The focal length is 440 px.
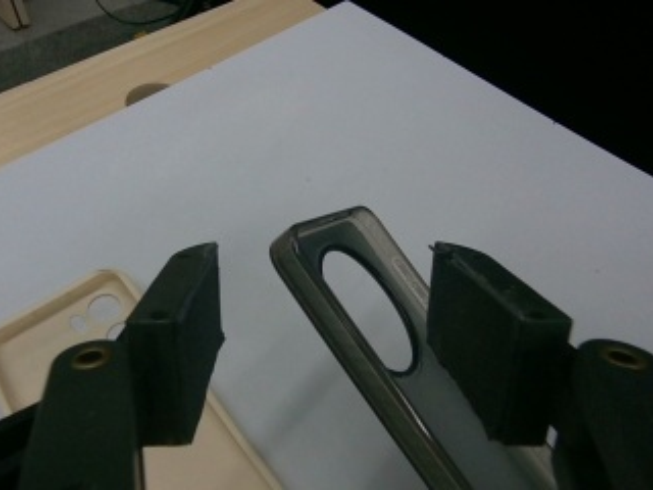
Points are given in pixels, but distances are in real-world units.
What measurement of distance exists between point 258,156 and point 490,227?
0.583 ft

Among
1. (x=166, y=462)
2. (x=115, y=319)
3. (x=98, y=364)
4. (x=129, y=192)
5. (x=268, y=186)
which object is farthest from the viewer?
(x=268, y=186)

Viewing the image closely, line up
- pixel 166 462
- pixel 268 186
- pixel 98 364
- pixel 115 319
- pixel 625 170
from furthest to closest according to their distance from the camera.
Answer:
pixel 625 170 > pixel 268 186 > pixel 115 319 > pixel 166 462 > pixel 98 364

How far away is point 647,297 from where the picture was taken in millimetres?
322

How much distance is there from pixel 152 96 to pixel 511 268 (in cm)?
29.8

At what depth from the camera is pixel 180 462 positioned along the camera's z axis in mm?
205

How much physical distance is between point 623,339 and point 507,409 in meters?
0.274

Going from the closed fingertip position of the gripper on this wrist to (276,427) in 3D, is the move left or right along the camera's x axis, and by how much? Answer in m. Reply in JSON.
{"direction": "left", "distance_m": 0.026}

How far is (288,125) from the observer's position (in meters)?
0.353

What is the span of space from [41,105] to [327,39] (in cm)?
26.3

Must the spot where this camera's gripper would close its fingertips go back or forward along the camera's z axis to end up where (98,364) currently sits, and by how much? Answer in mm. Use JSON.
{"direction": "back", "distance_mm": 52}

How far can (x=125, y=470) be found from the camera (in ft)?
0.149

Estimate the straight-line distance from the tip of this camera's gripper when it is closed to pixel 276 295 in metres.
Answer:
0.158

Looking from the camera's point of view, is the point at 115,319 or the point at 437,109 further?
the point at 437,109

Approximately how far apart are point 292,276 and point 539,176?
1.017ft

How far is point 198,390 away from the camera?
0.079 metres

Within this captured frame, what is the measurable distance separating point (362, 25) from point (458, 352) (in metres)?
0.437

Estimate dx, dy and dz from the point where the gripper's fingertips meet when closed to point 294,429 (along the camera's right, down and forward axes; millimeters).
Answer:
(-16, 87, 112)

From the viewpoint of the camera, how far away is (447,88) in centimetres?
41.8

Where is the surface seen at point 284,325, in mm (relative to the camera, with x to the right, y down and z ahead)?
(-25, 47, 257)

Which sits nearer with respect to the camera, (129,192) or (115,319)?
(115,319)

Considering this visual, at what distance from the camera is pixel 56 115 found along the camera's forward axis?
34.0 centimetres

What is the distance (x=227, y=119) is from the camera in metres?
0.344

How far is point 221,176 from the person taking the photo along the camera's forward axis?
0.310 metres

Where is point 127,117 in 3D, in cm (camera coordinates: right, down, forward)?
(-15.1, -9.7, 32.4)

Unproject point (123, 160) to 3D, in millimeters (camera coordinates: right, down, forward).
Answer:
(-143, -60, 300)

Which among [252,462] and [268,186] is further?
[268,186]
